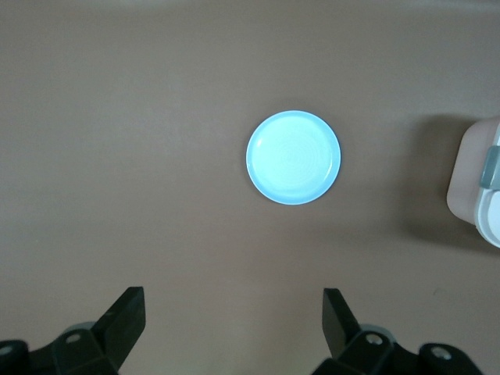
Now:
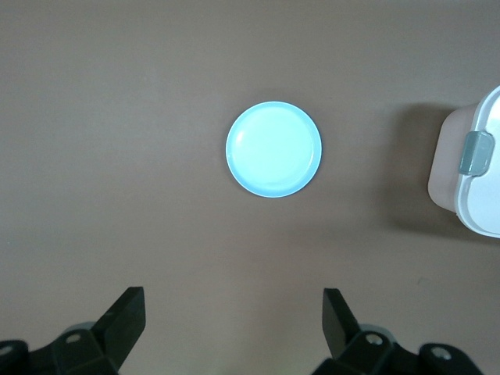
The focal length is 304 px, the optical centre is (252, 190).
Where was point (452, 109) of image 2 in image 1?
[474, 121]
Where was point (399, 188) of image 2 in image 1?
[417, 198]
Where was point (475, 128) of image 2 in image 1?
[497, 142]
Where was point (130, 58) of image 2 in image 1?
[156, 67]
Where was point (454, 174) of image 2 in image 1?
[474, 187]
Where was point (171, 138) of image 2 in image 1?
[193, 145]
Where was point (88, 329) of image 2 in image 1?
on the gripper
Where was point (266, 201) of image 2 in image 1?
[284, 208]
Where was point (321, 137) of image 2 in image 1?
[340, 146]
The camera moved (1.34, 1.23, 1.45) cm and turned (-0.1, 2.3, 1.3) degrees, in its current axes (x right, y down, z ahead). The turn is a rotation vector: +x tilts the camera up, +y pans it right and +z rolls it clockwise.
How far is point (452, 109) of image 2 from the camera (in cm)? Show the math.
In image 1: (474, 121)
Lens distortion: small
With the camera's turn undone = (474, 121) rotated by (0.1, -2.3, -1.3) degrees = (454, 118)
Shift in y = 118 - 109 = 9 px, too small to triangulate
Estimated depth ≈ 58.6 cm
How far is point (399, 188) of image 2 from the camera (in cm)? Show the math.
In image 1: (417, 198)
Lens distortion: small
With the camera's turn undone = (417, 198) rotated by (0.1, -2.3, -1.3) degrees = (402, 194)
Shift in y = 194 - 188 = 6 px, too small to triangulate
Estimated depth ≈ 61.0 cm
